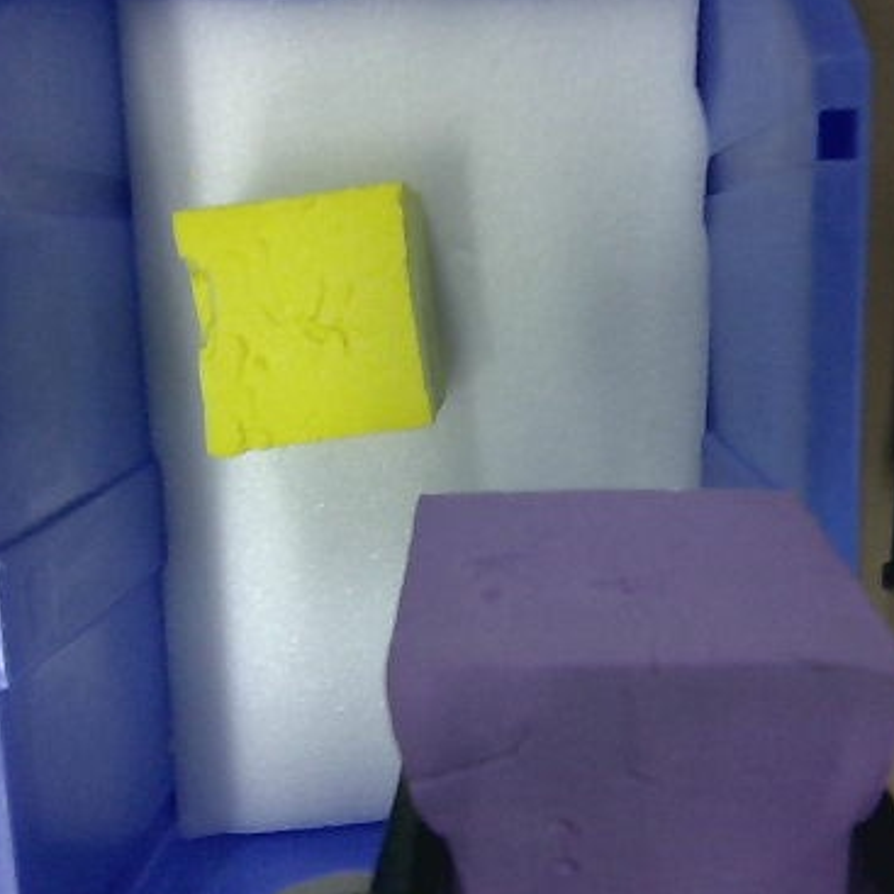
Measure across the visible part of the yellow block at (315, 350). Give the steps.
True size ≈ 6.2 cm
Opposite edges: (293, 198), (329, 439)
Size in pixels = sqrt((329 - 293)^2 + (439 - 198)^2) = 244 px
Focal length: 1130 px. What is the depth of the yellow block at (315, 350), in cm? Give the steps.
Distance from the camera = focal length * true size / size in pixels = 1130 * 6.2 / 244 = 28.7 cm
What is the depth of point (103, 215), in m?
0.319
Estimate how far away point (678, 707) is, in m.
0.127
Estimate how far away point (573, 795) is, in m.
0.130
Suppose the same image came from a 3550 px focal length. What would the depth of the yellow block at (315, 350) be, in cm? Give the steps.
Distance from the camera = focal length * true size / size in pixels = 3550 * 6.2 / 244 = 90.2 cm
